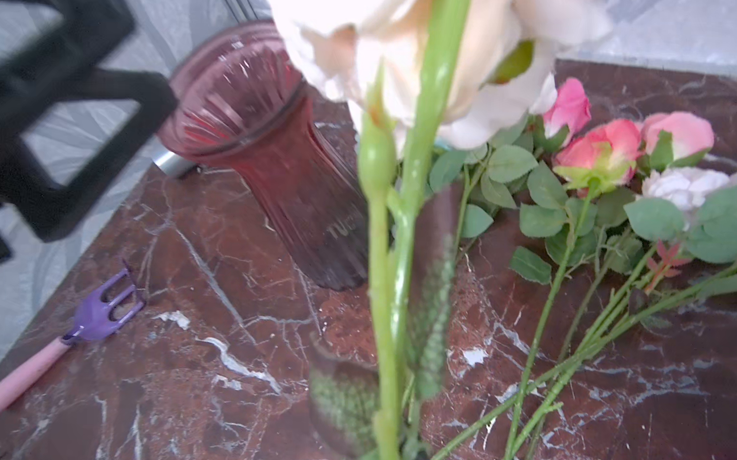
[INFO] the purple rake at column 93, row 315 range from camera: 42.8 centimeters.
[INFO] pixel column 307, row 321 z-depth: 35.2 centimeters.
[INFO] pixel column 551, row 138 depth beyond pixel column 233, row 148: 16.6 centimeters.
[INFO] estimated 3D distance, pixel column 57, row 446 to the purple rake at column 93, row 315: 13.7 centimeters.
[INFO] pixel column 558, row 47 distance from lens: 7.0 centimeters.
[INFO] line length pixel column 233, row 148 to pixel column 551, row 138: 31.1 centimeters.
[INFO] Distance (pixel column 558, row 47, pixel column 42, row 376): 59.8 centimeters.
